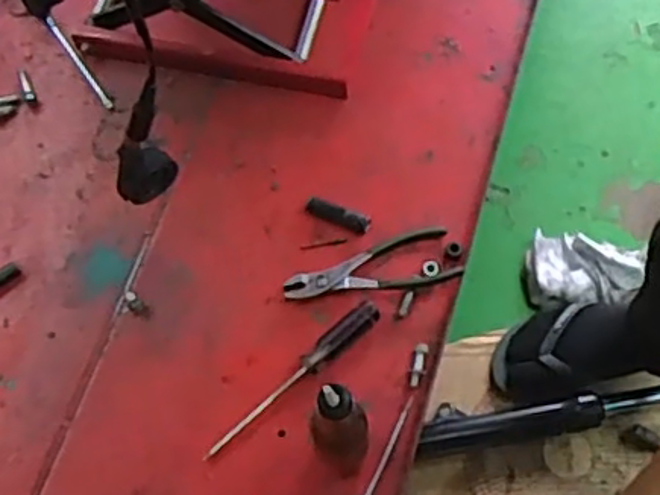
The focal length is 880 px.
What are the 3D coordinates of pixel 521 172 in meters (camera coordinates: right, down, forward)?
(0.266, -0.104, 1.217)

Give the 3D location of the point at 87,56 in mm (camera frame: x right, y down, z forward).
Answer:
(-318, -250, 1161)

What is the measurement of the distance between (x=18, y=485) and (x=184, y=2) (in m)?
0.577

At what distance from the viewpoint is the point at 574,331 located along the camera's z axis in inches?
42.57

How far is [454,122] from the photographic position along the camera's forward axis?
3.514 feet

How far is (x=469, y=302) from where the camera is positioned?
45.24 inches

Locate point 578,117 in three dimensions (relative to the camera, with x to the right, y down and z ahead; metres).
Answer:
(0.357, -0.186, 1.255)

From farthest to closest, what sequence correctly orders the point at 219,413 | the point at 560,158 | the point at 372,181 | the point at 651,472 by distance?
the point at 560,158 → the point at 372,181 → the point at 219,413 → the point at 651,472

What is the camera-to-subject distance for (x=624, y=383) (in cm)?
104.4

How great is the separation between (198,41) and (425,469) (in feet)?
1.962

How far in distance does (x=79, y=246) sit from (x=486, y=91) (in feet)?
1.736

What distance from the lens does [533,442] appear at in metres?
1.063

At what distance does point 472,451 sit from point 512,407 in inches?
2.81

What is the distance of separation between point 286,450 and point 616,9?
861 mm

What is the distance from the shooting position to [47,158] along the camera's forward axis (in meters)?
1.111

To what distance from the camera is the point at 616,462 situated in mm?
1059

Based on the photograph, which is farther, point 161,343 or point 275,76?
point 275,76

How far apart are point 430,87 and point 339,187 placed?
181 millimetres

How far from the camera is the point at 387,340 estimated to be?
97.9 cm

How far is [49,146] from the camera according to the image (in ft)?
3.663

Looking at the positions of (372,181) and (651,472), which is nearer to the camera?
(651,472)

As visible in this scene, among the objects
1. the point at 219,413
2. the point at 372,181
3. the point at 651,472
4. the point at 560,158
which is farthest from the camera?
the point at 560,158

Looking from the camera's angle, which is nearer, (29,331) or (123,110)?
(29,331)
